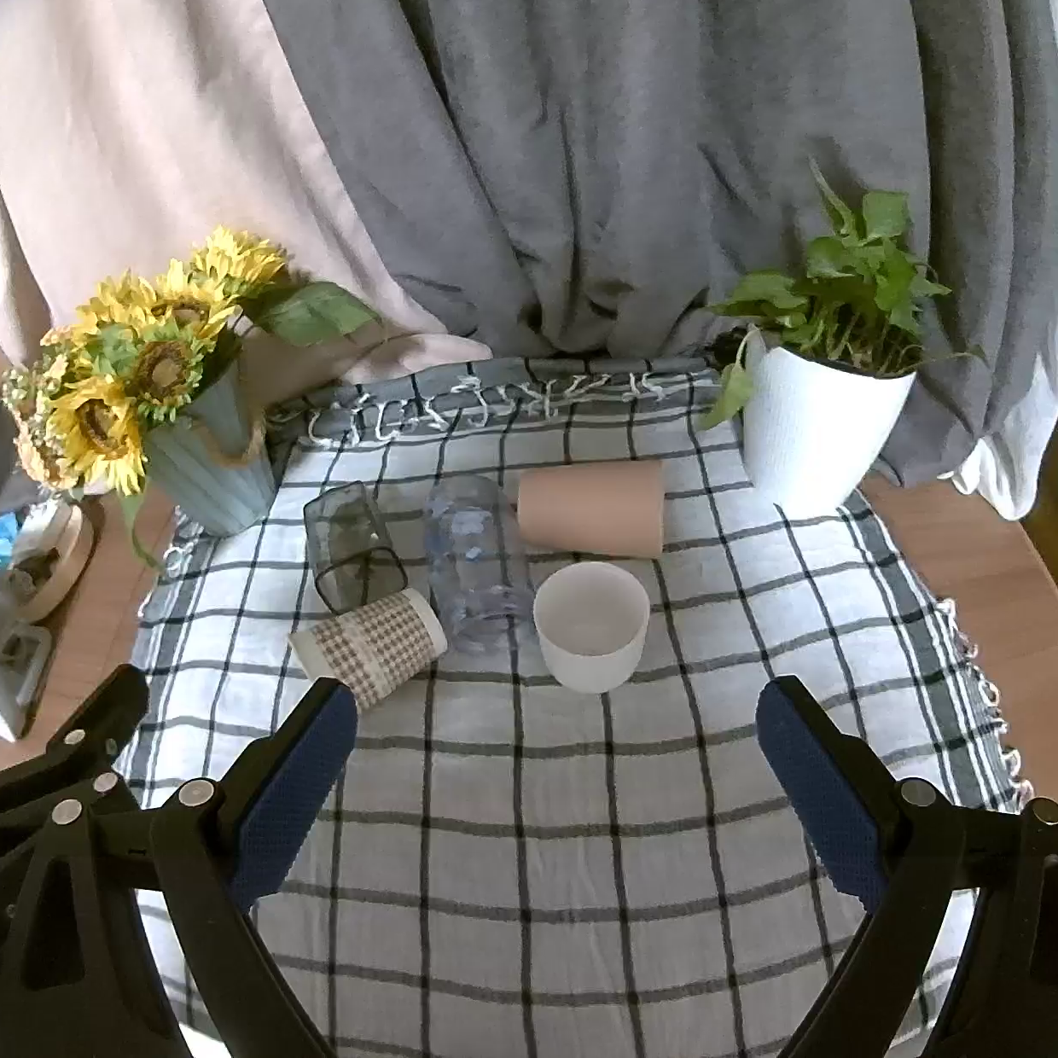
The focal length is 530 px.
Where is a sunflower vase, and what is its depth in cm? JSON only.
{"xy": [212, 462], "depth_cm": 39.0}
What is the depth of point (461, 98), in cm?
29.5
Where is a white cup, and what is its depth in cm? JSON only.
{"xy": [593, 624], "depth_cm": 29.0}
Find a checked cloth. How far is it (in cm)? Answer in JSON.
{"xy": [549, 803], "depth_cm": 28.1}
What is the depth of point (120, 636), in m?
0.407
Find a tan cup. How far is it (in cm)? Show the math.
Position in the image: (593, 508)
Opposite edges: (516, 509), (665, 509)
Size in the image = 665 − 516 = 149 px
True size ≈ 10.8 cm
Depth = focal length × true size / size in the image = 530 × 10.8 / 149 = 38.4 cm
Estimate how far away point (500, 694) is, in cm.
33.2
